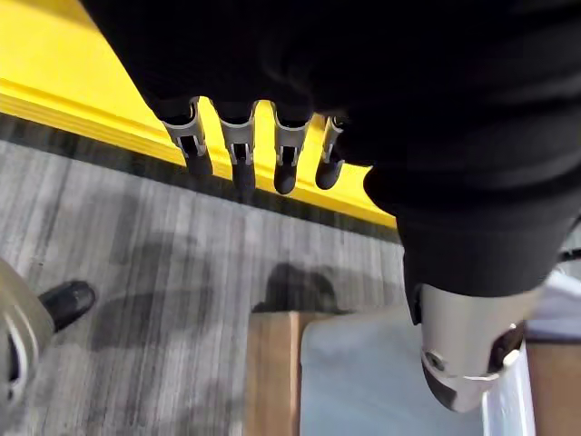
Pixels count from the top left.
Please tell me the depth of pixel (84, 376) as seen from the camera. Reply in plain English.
Pixel (84, 376) sits about 45.0 cm away.
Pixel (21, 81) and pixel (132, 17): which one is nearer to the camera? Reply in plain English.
That would be pixel (132, 17).
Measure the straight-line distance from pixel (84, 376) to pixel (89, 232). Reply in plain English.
approx 23.8 cm
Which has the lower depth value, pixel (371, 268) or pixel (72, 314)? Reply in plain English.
Pretty sure it's pixel (72, 314).
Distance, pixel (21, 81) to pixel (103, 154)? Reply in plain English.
Just about 21.6 cm.
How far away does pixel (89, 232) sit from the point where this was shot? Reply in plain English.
Estimated at 49.2 cm.
